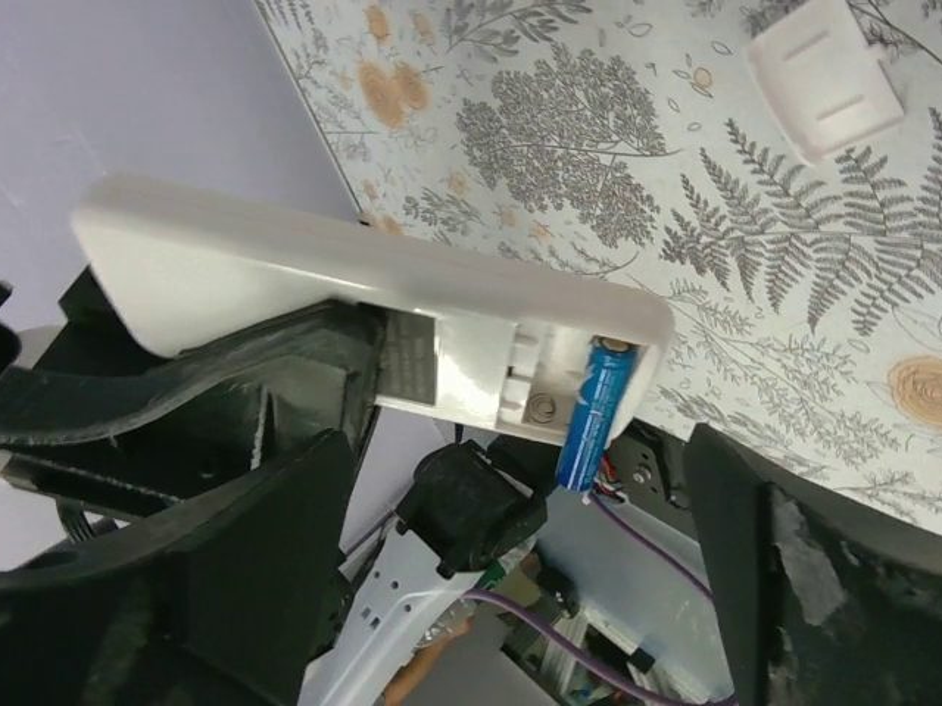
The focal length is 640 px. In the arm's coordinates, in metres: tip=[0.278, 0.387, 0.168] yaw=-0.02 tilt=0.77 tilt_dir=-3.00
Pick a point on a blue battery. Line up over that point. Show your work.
Blue battery: at (613, 356)
Spot straight below the gripper: (567, 391)
Offset right in the image ≈ 0.008 m
Offset up in the image ≈ 0.020 m
Image right, in the arm's axes = (cos(yaw), sin(yaw)) = (cos(-0.02), sin(-0.02)) = (1.000, -0.020)
Image up, in the arm's axes = (-sin(yaw), cos(yaw)) = (0.020, 1.000)
Move = offset right × image right + offset up × image up = 0.008 × (1.000, -0.020) + 0.020 × (0.020, 1.000) = (0.008, 0.020) m
Target = tip + move = (0.278, 0.387) + (0.008, 0.020) = (0.286, 0.407) m
Length of the move = √(0.008² + 0.020²) = 0.022 m
Lined up before the move (within 0.02 m)? 0.022 ≥ 0.02, so no
